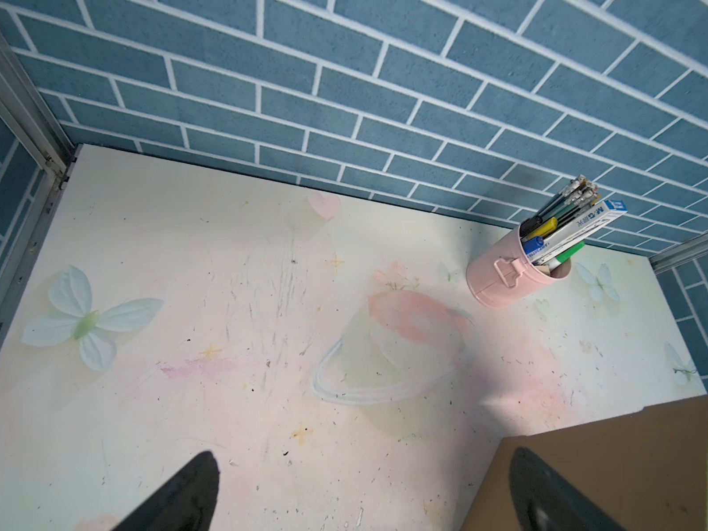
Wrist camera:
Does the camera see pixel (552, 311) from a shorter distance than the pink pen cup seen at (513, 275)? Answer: No
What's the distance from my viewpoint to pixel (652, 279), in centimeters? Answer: 68.8 cm
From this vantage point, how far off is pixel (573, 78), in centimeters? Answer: 36.6 cm
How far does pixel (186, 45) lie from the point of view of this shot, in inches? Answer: 13.3 in
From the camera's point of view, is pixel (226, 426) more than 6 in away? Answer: Yes
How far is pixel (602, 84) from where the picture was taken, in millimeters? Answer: 371 mm
